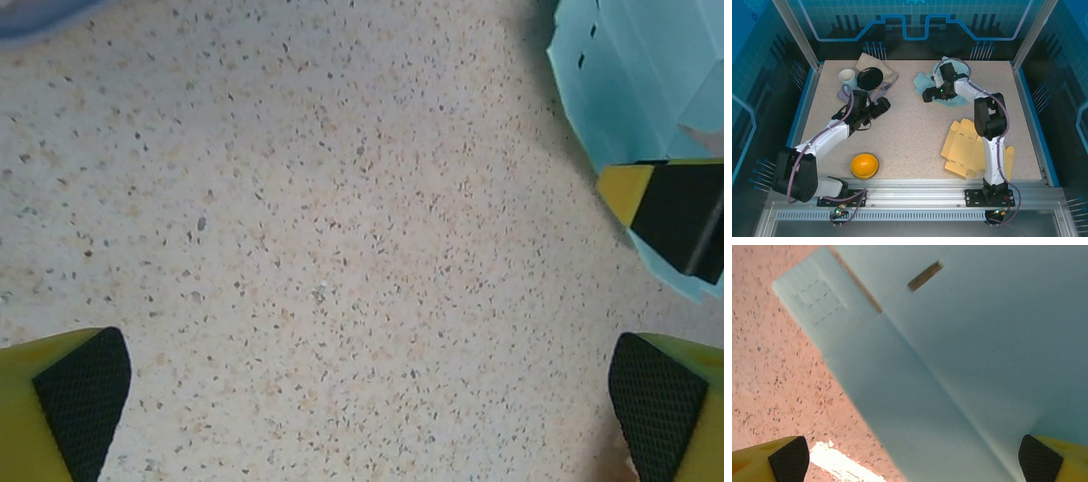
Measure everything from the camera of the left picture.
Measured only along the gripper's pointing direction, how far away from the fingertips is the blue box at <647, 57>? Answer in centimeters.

Around 37.1 cm to go.

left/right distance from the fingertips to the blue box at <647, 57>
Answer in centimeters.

Around 24.2 cm to the right.

